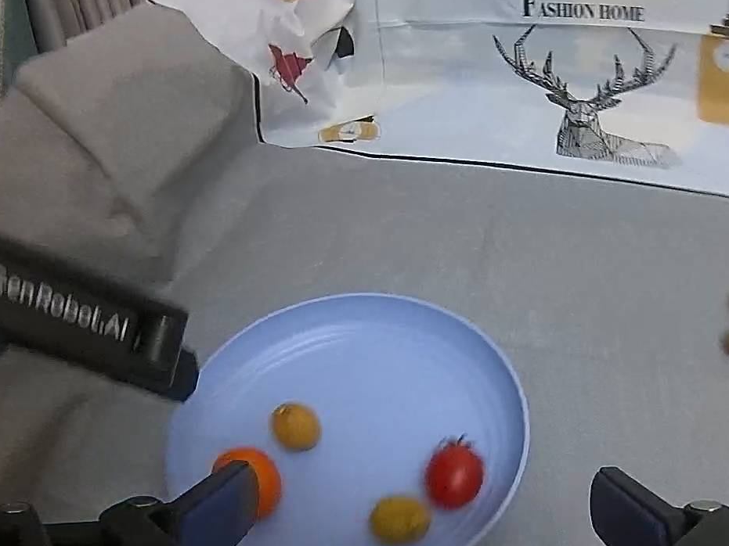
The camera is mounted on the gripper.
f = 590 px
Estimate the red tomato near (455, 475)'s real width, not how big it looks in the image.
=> About 3.4 cm.
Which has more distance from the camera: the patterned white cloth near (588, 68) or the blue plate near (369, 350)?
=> The patterned white cloth.
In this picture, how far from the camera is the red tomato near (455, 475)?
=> About 28.0 cm.
